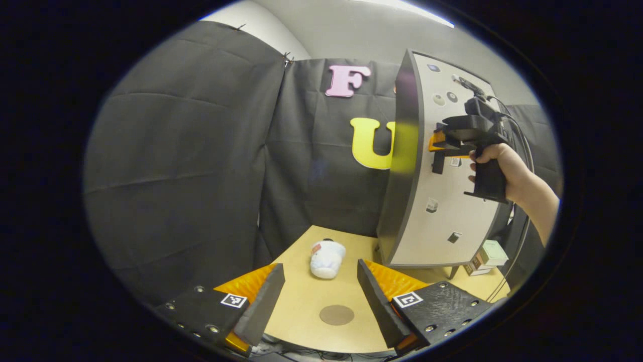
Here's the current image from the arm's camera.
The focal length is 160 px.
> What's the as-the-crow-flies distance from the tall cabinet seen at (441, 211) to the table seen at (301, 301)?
0.539 m
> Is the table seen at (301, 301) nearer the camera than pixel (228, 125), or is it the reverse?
the table seen at (301, 301)
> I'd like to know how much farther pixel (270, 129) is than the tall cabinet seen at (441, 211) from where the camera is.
0.586 m
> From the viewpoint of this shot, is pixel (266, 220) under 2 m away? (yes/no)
yes
